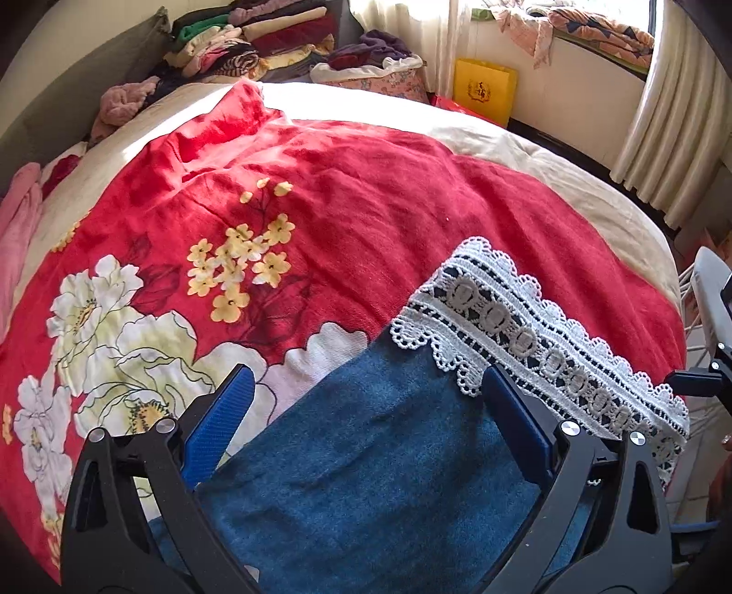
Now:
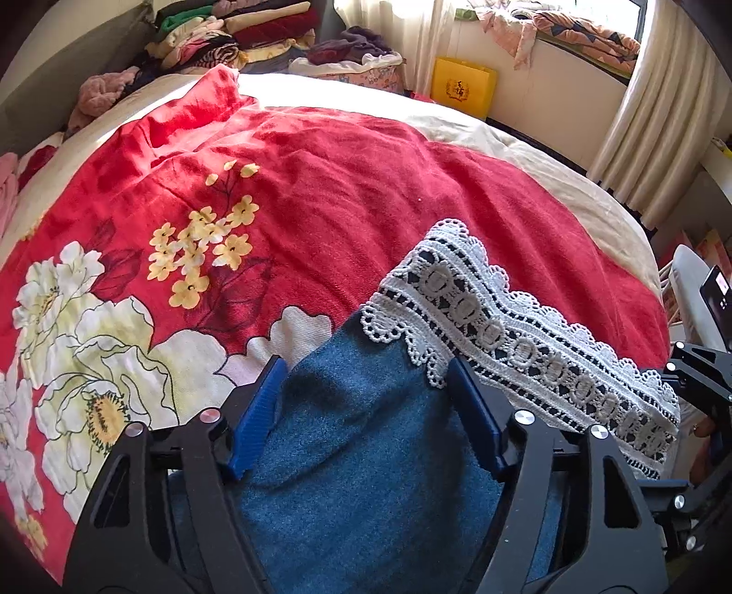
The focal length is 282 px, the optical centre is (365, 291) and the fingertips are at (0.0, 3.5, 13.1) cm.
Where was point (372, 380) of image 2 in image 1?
[398, 385]
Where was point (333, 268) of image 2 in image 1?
[369, 287]
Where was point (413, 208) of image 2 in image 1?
[441, 227]
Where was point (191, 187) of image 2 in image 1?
[225, 204]
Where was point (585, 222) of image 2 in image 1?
[606, 232]
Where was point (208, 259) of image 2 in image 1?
[248, 276]
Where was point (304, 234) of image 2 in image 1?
[340, 254]
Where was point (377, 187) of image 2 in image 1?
[407, 207]
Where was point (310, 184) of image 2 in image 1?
[344, 204]
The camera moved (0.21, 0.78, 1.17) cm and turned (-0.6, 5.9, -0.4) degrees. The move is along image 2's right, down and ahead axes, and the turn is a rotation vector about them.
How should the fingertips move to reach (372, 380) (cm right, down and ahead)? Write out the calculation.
Match in image 1: (398, 385)
Lens distortion: small
Corrected for the turn = (398, 385) rotated by (0.6, -5.9, 0.4) degrees = (368, 381)
Shift in x = 368 - 372 = -4 px, too small to triangulate
Depth by eye ≈ 9.8 cm
Right of the camera = (x - centre x) × depth / focal length = (372 - 365) × 9.8 / 282 = 0.2 cm
Down from the camera = (y - centre y) × depth / focal length = (380 - 291) × 9.8 / 282 = 3.1 cm
Offset = (right, down, depth) - fingertips = (0.2, 3.1, 9.8) - (0.0, 3.5, 13.1) = (0.2, -0.4, -3.3) cm
Between the fingers? maybe
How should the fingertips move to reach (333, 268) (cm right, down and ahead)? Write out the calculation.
Match in image 1: (369, 287)
Lens distortion: small
Corrected for the turn = (369, 287) rotated by (0.6, -5.9, 0.4) degrees = (340, 284)
Shift in y = 284 - 268 = 16 px
Pixels from centre = 284 - 291 = -7 px
Depth = (focal length × move down - pixels from centre × move ahead) / shift = (282 × 0.78 - (-7) × 1.17) / 16 = (219.96 - (-8.19)) / 16 = 228.15 / 16 = 14.3 cm
Right of the camera = (x - centre x) × depth / focal length = (333 - 365) × 14.3 / 282 = -1.6 cm
Down from the camera = (y - centre y) × depth / focal length = (268 - 291) × 14.3 / 282 = -1.2 cm
Offset = (right, down, depth) - fingertips = (-1.6, -1.2, 14.3) - (0.0, 3.5, 13.1) = (-1.6, -4.7, 1.2) cm
Between the fingers? no
